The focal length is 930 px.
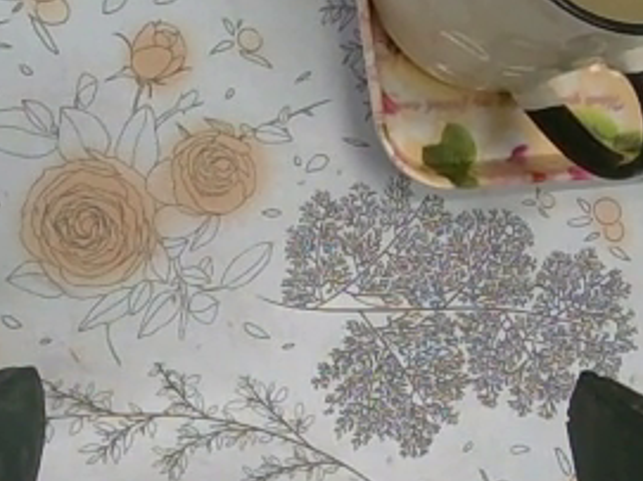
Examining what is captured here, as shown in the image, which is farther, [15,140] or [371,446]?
[371,446]

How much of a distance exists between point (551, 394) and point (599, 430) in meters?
0.189

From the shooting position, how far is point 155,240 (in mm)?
281

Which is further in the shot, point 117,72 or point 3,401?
point 117,72

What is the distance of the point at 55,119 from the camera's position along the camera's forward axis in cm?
27.5

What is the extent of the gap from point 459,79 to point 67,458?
168mm

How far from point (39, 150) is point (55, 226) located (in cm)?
2.3

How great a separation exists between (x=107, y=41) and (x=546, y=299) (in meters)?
0.168

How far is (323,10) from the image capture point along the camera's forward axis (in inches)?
12.01

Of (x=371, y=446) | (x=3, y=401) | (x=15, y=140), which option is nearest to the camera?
(x=3, y=401)

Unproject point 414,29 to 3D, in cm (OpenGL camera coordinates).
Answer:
(2.8, 6.4, -28.8)

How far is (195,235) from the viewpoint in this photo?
0.285 m

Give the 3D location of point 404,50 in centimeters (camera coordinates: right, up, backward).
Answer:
(2.7, 6.1, -30.3)

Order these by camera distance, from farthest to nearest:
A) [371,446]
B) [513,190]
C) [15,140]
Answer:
[513,190] → [371,446] → [15,140]

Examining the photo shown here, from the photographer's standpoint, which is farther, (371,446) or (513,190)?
(513,190)

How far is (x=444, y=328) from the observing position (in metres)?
0.308

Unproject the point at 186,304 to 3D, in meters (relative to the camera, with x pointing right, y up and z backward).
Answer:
(-0.041, -0.020, -0.282)

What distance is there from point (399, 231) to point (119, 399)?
0.341 ft

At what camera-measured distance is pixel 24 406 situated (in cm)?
13.9

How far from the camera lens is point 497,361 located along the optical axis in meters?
0.313

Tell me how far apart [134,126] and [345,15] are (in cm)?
7.9

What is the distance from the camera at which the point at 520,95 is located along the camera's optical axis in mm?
305

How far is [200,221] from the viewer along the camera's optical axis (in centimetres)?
28.6
